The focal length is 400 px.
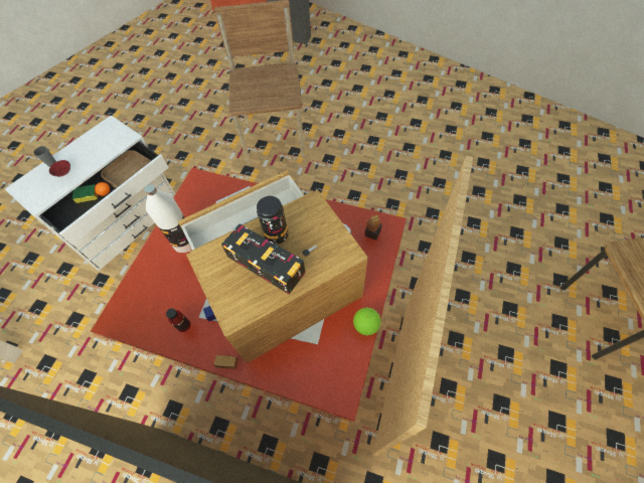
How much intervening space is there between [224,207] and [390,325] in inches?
47.69

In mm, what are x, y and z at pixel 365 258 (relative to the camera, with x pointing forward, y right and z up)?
(1079, 118, -45)

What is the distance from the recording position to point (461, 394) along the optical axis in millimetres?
1950

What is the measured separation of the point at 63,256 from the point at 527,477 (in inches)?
108.27

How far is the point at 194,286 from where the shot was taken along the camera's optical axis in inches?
53.11

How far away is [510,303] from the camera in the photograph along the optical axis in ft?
7.145

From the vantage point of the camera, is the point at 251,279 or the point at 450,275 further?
the point at 251,279

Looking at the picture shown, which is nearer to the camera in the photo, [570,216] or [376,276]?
[376,276]

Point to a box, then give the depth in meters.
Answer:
(264, 258), 1.009 meters

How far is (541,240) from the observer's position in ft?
7.764

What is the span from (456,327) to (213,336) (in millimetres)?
1372

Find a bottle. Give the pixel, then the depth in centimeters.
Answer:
(167,217), 123.8 centimeters

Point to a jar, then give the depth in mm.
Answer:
[272, 219], 1003 mm

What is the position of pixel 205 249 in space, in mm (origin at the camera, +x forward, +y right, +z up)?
(1113, -324, -21)

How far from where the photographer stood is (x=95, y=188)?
2.029 metres

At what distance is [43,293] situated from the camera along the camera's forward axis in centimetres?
231.9

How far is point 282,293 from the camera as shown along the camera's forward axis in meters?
1.036

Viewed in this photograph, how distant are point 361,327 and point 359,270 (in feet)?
0.632

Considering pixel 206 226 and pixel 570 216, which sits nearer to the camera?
pixel 206 226

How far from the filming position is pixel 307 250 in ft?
3.594
